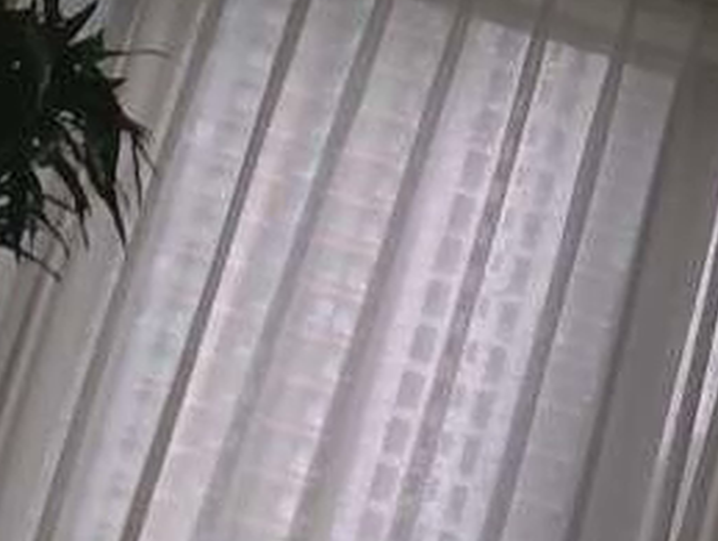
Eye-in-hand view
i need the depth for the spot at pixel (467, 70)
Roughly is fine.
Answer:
262 cm
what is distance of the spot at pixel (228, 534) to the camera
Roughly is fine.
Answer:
243 cm
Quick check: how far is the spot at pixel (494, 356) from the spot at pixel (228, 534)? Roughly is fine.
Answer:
71 cm
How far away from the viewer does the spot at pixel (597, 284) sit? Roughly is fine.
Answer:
253 cm
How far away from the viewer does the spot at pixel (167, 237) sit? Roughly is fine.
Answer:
257 cm
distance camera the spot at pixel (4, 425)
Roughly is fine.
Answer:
252 cm
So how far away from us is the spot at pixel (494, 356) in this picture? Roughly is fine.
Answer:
250 cm
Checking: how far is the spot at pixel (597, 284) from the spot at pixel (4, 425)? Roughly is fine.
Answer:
138 cm
